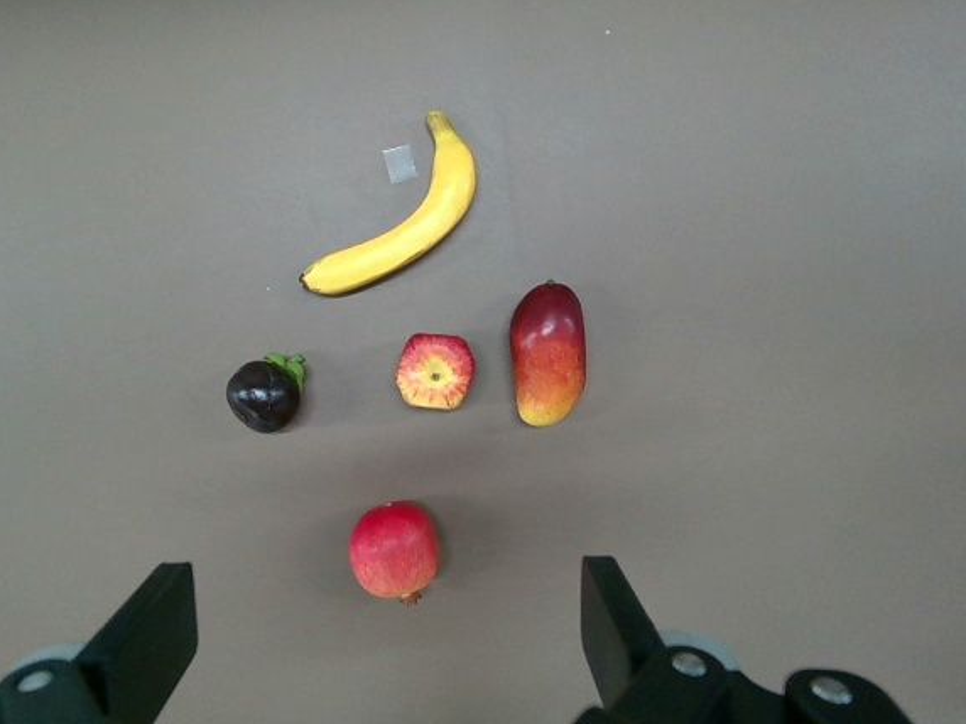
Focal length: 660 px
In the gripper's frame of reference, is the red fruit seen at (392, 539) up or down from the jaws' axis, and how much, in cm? down: 14.4
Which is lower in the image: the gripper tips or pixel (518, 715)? pixel (518, 715)
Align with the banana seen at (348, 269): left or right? left
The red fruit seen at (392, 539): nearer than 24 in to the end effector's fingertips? yes
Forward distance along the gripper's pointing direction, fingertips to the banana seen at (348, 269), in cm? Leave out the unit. 40.1
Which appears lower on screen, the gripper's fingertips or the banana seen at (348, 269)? the gripper's fingertips
